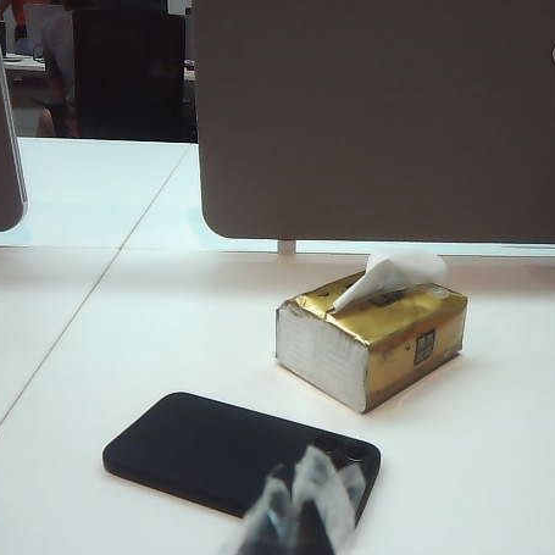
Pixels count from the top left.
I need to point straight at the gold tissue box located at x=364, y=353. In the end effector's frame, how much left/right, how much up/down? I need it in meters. 0.020 to the right; 0.146 down
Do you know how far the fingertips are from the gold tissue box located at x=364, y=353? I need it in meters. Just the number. 0.295
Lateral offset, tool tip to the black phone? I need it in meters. 0.082 to the left
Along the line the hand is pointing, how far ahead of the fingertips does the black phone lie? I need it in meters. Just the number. 0.190
